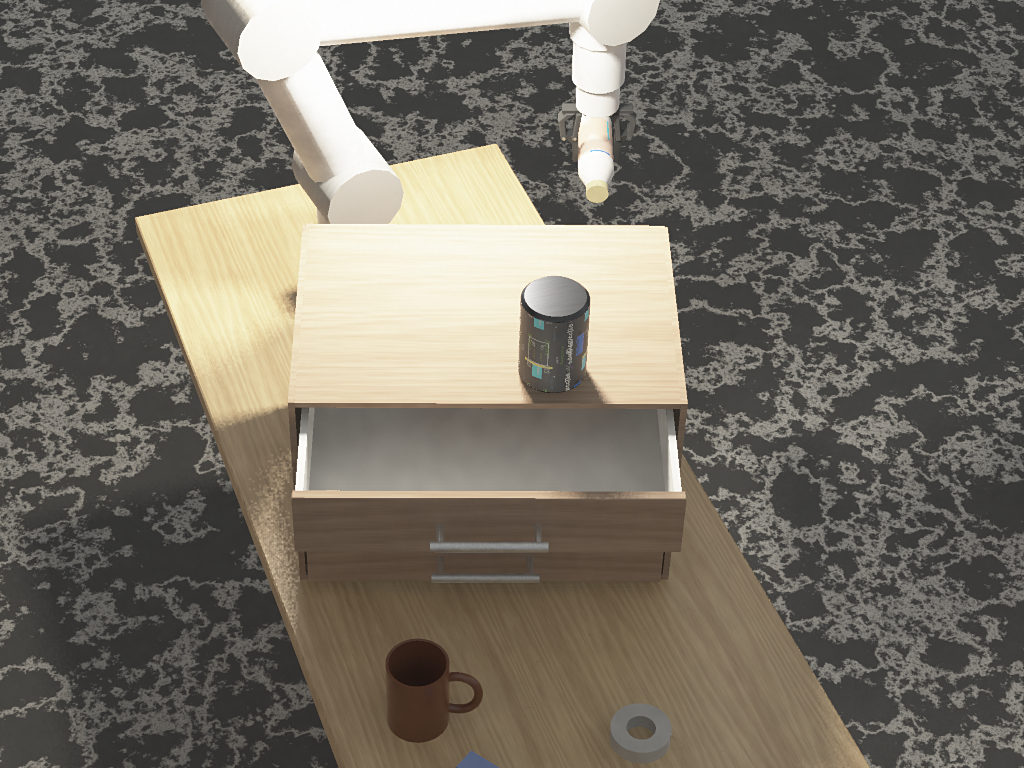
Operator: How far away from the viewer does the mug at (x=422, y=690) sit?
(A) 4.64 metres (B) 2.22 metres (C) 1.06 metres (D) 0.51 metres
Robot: (B) 2.22 metres
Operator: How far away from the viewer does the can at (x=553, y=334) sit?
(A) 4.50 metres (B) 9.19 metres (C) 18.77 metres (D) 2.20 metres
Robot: (D) 2.20 metres
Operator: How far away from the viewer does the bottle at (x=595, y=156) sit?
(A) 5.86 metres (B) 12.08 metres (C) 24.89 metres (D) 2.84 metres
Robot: (D) 2.84 metres
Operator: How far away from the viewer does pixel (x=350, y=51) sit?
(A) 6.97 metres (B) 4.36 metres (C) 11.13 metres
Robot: (B) 4.36 metres
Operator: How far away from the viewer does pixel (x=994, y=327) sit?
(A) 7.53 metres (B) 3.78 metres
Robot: (B) 3.78 metres
